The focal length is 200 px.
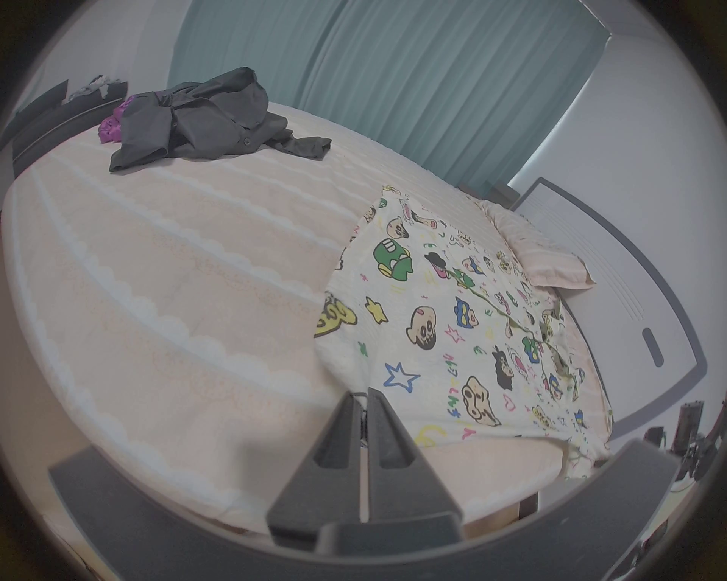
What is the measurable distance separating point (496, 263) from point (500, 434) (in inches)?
15.85

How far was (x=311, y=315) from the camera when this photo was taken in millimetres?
148

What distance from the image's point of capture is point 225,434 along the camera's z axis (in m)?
0.077

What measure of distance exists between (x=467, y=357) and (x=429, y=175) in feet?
3.452

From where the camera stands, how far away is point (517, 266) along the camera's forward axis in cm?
52.3

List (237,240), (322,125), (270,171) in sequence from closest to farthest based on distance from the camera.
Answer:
(237,240) → (270,171) → (322,125)

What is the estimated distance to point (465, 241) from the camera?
0.408 meters

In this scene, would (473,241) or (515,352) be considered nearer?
(515,352)

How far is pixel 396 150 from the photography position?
126.7 centimetres

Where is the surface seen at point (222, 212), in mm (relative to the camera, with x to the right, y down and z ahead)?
(-146, -82, 171)

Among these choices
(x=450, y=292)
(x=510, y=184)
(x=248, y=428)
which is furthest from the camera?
(x=510, y=184)

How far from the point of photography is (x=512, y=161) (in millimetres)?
1166

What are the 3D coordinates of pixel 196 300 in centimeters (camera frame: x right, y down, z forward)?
(-11.6, 0.7, 11.2)

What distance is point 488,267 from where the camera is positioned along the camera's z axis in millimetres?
360

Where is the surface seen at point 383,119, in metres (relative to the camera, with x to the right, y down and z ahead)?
(0.152, -1.217, 1.109)

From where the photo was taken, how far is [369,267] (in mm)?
179

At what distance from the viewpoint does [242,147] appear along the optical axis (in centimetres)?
25.6

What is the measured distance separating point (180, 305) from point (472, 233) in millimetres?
634

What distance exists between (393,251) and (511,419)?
0.235 metres

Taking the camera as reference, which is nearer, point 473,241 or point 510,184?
point 473,241

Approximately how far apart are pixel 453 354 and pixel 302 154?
44.0 cm

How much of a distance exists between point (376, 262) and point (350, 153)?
500 millimetres
